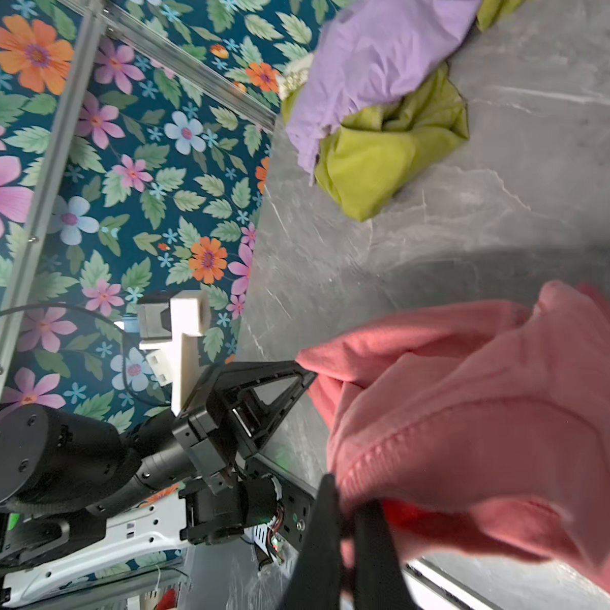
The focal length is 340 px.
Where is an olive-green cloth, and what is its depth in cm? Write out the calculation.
Pixel: (389, 141)
Opposite edges: (368, 108), (420, 171)
Size in pixels = √((420 − 368)² + (171 − 108)²) = 82 px
Actual size ≈ 9.7 cm
Distance = focal length × actual size / size in pixels = 340 × 9.7 / 82 = 40.2 cm
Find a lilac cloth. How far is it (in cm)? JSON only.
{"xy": [386, 41], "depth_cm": 42.6}
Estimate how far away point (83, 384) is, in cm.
66.7
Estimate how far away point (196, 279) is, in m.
0.81
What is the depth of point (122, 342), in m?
0.71
